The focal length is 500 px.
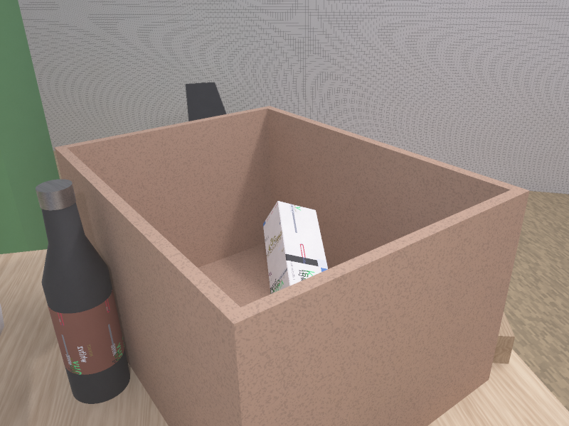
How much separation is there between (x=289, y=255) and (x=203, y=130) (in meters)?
0.27

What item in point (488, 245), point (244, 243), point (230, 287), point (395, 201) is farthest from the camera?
point (244, 243)

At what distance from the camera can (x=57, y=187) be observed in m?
0.43

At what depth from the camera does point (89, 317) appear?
1.531 ft

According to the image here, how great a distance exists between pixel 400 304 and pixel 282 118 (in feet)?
1.27

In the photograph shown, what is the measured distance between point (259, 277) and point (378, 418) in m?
0.33

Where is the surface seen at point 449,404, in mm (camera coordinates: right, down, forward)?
(163, 189, 489)

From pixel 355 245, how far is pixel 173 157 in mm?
263

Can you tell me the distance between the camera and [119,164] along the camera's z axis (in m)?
0.61

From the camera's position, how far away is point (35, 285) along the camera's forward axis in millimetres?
706

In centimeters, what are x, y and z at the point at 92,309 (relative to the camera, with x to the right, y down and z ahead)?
(-18.0, 9.1, 46.6)

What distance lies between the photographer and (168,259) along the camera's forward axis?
0.34m

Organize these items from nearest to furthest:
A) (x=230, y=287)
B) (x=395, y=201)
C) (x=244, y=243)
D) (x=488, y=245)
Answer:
(x=488, y=245), (x=395, y=201), (x=230, y=287), (x=244, y=243)

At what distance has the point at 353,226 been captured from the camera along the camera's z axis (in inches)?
24.64

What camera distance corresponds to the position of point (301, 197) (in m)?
0.70

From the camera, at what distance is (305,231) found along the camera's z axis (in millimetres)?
499

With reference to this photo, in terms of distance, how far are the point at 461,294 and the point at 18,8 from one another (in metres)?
2.07

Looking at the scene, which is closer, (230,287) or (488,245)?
(488,245)

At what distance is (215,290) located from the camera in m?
0.30

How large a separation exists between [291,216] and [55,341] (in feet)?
1.10

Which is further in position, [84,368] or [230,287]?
[230,287]

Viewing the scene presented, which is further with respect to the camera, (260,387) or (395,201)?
(395,201)

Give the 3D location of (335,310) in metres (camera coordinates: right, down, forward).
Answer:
(0.034, 0.064, 0.327)
